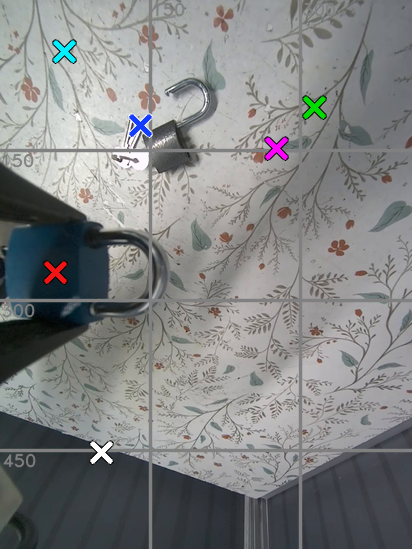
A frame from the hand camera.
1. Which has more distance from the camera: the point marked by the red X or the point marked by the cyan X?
The point marked by the cyan X.
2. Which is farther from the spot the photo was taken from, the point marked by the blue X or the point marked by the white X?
The point marked by the white X.
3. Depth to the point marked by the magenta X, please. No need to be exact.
7 inches.
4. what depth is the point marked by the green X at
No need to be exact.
7 inches.
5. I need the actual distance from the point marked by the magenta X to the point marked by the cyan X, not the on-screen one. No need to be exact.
7 inches.
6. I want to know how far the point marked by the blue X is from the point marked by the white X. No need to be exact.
27 inches.
